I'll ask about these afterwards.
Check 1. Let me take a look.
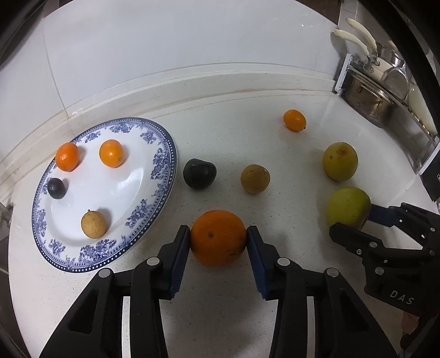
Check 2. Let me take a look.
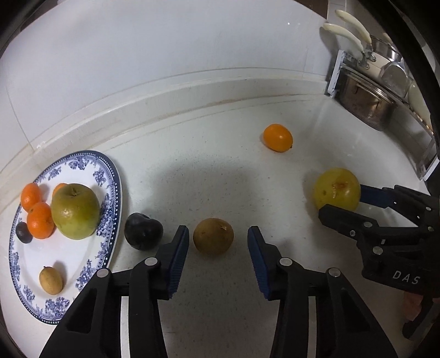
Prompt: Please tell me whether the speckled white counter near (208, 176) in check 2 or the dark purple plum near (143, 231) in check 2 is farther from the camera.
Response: The speckled white counter

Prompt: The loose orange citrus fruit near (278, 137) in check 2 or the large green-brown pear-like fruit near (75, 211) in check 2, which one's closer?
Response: The large green-brown pear-like fruit

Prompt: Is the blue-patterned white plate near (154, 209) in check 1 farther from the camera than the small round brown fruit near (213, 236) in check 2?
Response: Yes

